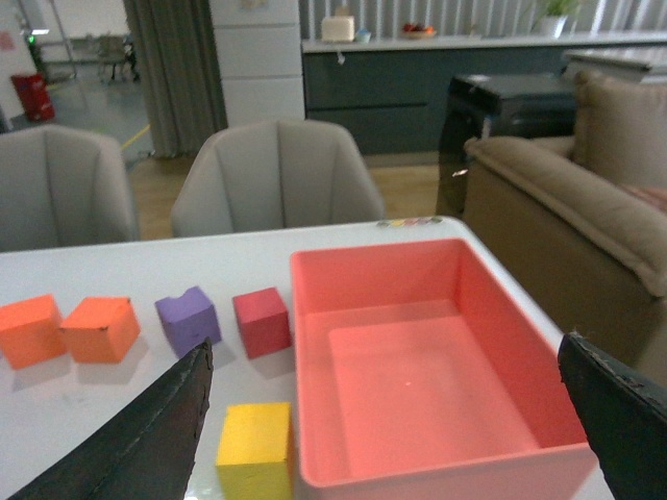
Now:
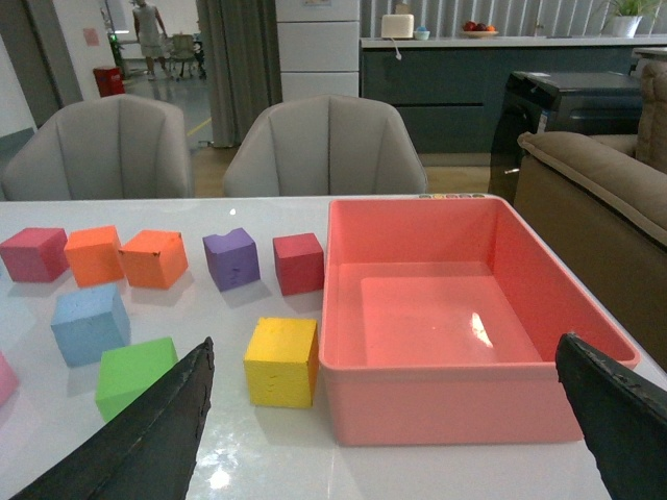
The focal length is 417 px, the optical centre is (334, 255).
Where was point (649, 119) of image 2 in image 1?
[584, 123]
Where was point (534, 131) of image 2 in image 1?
[478, 136]
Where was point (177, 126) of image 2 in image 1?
[114, 160]
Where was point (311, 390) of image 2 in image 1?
[291, 483]
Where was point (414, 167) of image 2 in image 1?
[369, 191]
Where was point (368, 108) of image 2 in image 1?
[318, 132]
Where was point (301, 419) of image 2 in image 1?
out of view
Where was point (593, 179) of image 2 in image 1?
[539, 186]
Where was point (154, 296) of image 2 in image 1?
[105, 372]
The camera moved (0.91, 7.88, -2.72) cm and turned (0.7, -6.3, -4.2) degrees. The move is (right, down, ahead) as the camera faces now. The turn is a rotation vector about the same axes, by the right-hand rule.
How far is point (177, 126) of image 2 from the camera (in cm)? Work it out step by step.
In image 1: (114, 160)
Lens distortion: small
Corrected for the turn = (114, 160) rotated by (-0.7, 6.3, 4.2) degrees = (177, 156)
Shift in y = 156 − 126 = 30 px
Pixels from centre = 156 − 255 = -99 px
Depth = (focal length × move down − pixels from centre × move ahead) ÷ shift = (417 × 7.88 − (-99) × (-2.72)) ÷ 30 = (3285.96 − 269.28) ÷ 30 = 3016.68 ÷ 30 = 100.6 cm
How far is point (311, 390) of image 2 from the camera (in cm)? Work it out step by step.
In image 1: (291, 483)
Lens distortion: small
Corrected for the turn = (291, 483) rotated by (-0.7, 6.3, 4.2) degrees = (320, 486)
Shift in y = 486 − 390 = 96 px
Pixels from centre = 486 − 255 = 231 px
Depth = (focal length × move down − pixels from centre × move ahead) ÷ shift = (417 × 7.88 − 231 × (-2.72)) ÷ 96 = (3285.96 − (-628.32)) ÷ 96 = 3914.28 ÷ 96 = 40.8 cm
